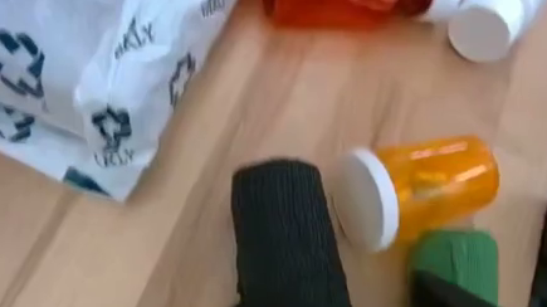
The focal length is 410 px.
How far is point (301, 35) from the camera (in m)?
0.204
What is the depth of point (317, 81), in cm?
20.2
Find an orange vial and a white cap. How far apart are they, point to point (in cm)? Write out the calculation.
Orange vial: at (416, 185), depth ≈ 16.4 cm
White cap: at (364, 195), depth ≈ 16.1 cm
Difference across the image ≈ 2.2 cm
Depth difference = 16.4 − 16.1 = 0.3 cm
Straight-line distance = √(difference across the image² + depth difference²) = √(2.2² + 0.3²) = 2.2 cm
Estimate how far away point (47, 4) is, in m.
0.127
